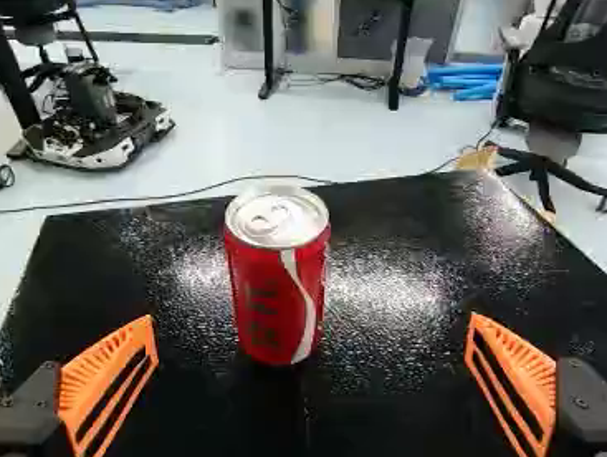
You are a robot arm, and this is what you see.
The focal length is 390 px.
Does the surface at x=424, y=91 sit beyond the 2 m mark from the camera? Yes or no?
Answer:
yes
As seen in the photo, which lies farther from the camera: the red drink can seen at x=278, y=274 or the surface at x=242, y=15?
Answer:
the surface at x=242, y=15
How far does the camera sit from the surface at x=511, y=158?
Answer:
189.8 cm
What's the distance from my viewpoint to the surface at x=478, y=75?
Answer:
272.6 cm
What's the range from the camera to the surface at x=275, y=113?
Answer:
251.6 cm
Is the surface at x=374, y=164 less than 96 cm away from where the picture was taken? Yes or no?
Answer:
no
